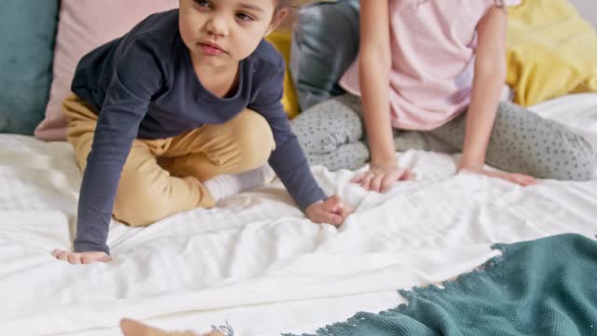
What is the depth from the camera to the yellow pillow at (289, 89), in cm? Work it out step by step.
Opposite edges: (280, 29), (290, 118)
Actual span parallel to the image plane ~ 20.0 cm
Apparent span = sqrt((290 - 280)**2 + (118 - 29)**2) = 90 px
Focal length ~ 700 px
Depth = focal length * actual span / apparent span = 700 * 20.0 / 90 = 155.6 cm
